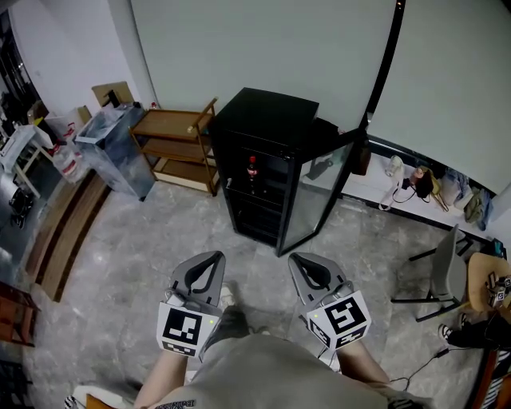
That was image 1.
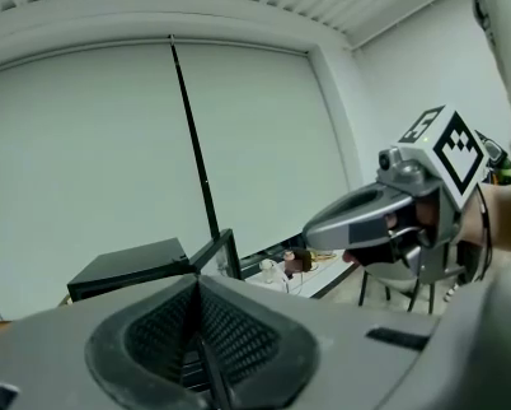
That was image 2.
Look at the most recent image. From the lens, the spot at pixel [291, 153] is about 190 cm away.
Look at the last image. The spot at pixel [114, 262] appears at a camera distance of 57 cm.
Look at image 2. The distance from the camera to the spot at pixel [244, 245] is 160 cm.
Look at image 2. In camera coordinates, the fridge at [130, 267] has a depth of 52 cm.
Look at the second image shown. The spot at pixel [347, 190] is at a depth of 243 cm.
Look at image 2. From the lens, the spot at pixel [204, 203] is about 142 cm away.
